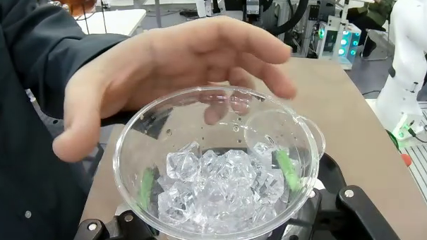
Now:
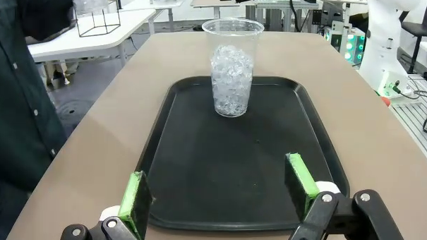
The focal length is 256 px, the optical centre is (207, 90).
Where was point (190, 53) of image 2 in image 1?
hidden
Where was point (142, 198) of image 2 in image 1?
on the gripper
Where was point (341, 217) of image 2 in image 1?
on the gripper
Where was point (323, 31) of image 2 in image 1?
[318, 25]
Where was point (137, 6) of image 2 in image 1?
out of view
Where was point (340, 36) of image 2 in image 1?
[336, 32]
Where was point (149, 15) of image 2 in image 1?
[140, 18]
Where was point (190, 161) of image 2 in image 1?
out of view
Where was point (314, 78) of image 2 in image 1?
[343, 143]
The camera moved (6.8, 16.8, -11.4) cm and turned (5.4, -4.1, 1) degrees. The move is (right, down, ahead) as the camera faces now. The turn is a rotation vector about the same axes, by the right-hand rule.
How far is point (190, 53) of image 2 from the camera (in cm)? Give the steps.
Same point in image 1: hidden, so can't triangulate
Depth ≈ 68.6 cm
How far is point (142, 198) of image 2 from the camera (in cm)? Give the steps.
Same point in image 1: it moves with the camera, so can't triangulate
Depth ≈ 12.2 cm
